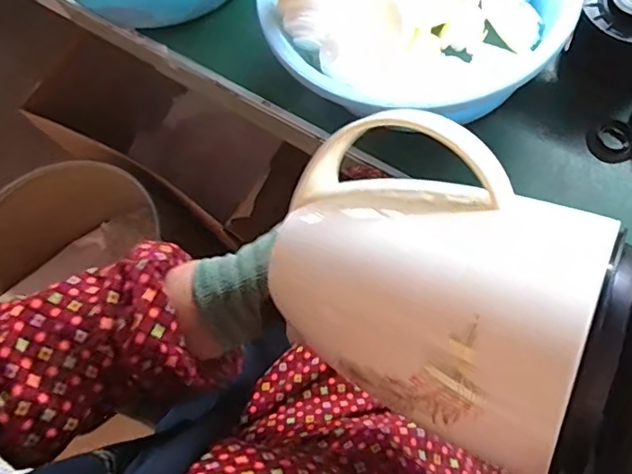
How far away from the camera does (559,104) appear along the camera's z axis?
0.631 metres

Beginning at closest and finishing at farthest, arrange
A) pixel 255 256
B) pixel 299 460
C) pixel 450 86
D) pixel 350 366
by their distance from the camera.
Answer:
1. pixel 350 366
2. pixel 299 460
3. pixel 255 256
4. pixel 450 86

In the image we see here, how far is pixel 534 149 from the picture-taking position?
2.114 ft

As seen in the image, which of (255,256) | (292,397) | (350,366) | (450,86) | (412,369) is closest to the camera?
(412,369)

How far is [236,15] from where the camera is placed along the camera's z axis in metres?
0.849

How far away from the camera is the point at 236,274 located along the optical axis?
0.381m

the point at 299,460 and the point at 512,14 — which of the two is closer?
the point at 299,460

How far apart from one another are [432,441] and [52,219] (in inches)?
45.48

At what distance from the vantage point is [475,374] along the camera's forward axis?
25.6cm

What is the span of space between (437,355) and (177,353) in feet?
0.585

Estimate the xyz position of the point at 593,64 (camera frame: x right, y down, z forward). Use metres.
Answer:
(0.343, -0.212, 0.599)

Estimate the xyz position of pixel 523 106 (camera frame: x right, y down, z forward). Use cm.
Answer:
(27.0, -16.9, 65.2)

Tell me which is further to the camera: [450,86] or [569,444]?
[450,86]

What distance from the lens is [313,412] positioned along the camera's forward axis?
530 millimetres

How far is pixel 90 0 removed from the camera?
2.287 ft

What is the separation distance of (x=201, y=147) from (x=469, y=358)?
4.755 feet

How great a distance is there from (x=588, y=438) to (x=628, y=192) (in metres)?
0.452

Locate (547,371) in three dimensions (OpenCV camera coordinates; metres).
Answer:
(0.106, 0.061, 0.237)

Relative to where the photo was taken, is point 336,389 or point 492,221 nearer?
point 492,221

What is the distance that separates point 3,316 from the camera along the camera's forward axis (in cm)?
40.2

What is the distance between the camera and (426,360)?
26.9cm

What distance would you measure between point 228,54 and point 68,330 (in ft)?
2.109

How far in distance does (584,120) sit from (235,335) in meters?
0.491
